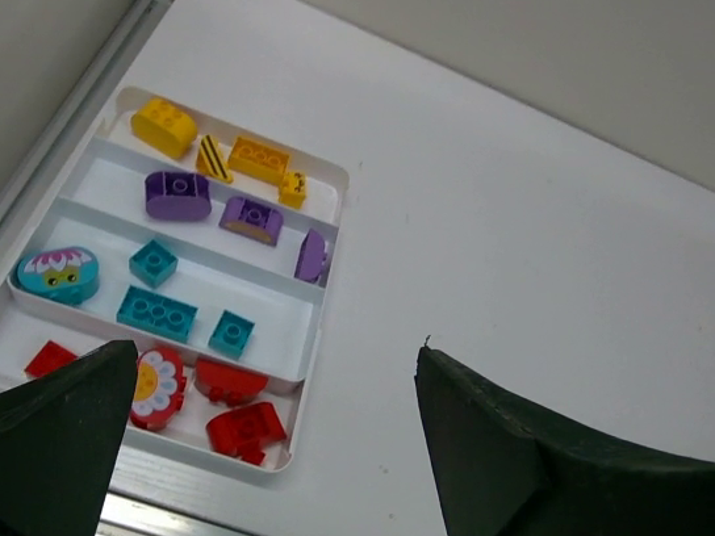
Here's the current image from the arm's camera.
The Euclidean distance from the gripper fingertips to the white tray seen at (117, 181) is 0.430 meters.
